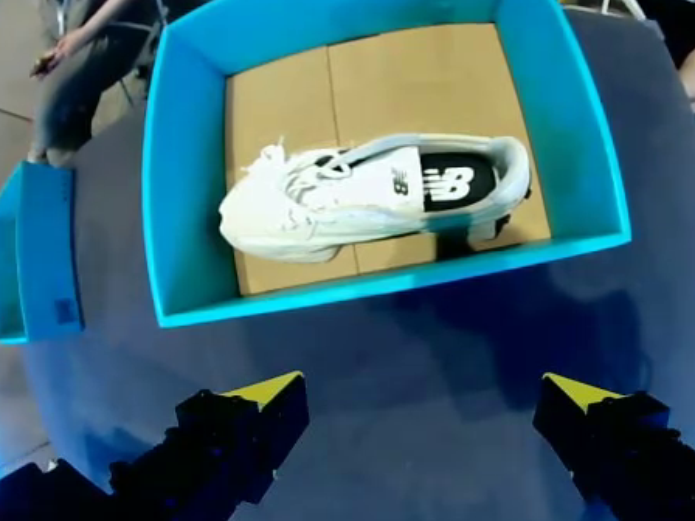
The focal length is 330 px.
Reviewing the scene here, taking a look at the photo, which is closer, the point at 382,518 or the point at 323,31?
the point at 323,31

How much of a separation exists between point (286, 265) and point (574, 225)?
0.973 feet

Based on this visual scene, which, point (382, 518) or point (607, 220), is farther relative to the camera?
point (382, 518)

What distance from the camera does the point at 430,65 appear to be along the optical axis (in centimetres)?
32.1

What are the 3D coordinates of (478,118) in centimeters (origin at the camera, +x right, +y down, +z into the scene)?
(13.6, -15.7, 31.2)

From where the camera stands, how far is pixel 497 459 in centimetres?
31.7

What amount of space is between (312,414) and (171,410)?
244 millimetres

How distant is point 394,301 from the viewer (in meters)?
0.338

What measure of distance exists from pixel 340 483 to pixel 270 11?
21.99 inches

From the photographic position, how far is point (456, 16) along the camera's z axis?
29.5 centimetres

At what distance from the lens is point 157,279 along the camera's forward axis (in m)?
0.241

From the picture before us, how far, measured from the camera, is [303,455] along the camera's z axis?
1.208ft

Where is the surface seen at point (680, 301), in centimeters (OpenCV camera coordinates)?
(42.7, 5.7, 25.7)

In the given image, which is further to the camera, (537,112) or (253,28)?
(253,28)

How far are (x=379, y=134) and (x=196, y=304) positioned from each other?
0.838ft

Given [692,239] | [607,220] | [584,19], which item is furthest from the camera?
[584,19]

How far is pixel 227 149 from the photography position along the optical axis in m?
0.373

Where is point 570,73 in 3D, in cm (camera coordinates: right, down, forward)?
(16.7, -15.4, 18.4)

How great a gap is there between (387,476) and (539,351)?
24.5 cm

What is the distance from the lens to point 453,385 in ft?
1.071

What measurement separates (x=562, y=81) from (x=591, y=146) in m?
0.068

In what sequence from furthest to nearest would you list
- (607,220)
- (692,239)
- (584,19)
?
1. (584,19)
2. (692,239)
3. (607,220)

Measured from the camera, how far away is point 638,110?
266mm
